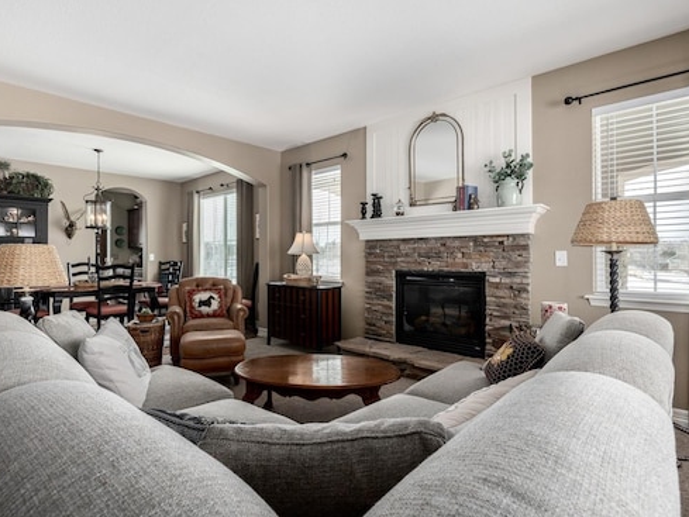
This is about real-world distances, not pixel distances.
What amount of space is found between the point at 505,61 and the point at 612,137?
1019mm

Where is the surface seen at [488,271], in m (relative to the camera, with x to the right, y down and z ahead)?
(1.31, 0.12, 3.97)

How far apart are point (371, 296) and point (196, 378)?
2713 mm

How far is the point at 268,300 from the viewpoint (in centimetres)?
542

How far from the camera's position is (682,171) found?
3123 mm

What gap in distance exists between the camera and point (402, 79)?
12.3 ft

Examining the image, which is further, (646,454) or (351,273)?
(351,273)

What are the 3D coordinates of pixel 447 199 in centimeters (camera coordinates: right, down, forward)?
(102, -59, 427)

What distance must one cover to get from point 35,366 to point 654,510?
1199 mm

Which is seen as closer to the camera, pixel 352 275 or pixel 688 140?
pixel 688 140

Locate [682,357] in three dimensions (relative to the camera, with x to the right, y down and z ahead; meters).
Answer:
(2.35, 0.69, 3.10)

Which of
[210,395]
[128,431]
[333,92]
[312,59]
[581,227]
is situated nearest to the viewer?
[128,431]

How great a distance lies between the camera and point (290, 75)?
3567 millimetres

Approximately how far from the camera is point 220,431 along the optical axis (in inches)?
30.7

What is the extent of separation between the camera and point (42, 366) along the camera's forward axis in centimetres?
99

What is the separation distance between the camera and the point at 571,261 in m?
3.55

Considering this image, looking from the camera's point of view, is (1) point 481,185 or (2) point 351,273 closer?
(1) point 481,185

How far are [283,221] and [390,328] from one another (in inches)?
89.2

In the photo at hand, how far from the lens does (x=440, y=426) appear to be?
0.81 metres

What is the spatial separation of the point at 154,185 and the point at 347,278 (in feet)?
16.3

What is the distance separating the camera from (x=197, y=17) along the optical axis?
2671mm

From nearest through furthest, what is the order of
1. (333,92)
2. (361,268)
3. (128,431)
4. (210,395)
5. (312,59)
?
1. (128,431)
2. (210,395)
3. (312,59)
4. (333,92)
5. (361,268)

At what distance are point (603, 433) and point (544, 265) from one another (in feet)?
10.9
